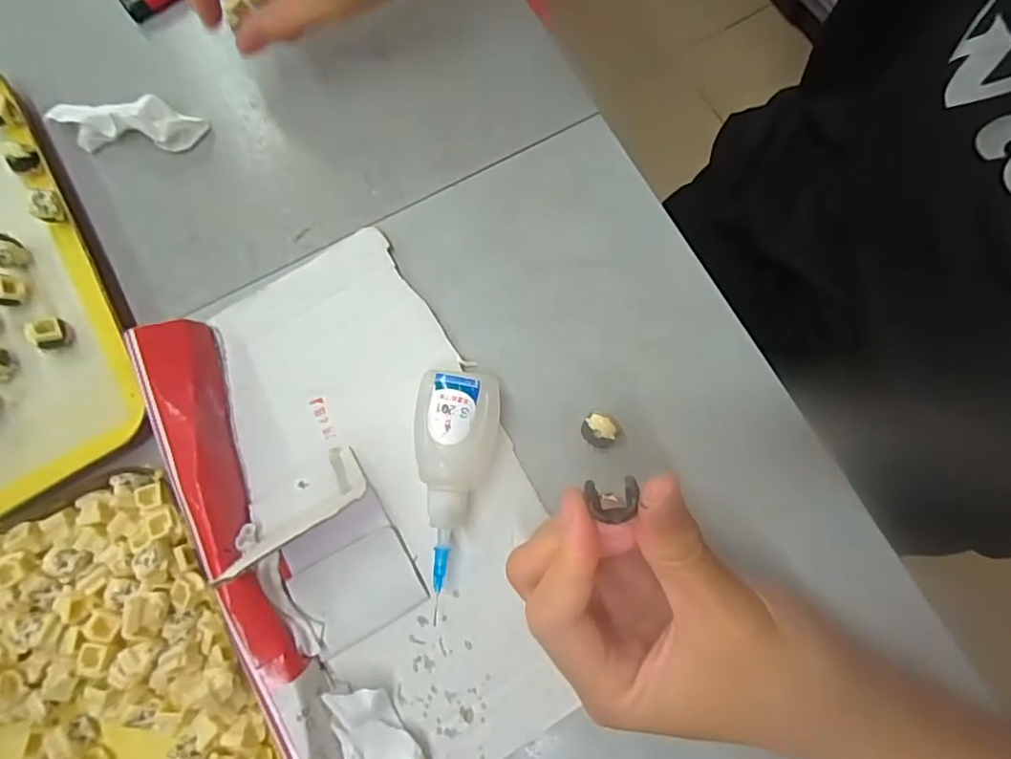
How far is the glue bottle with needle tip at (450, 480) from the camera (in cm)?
23.7
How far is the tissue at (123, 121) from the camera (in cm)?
28.5
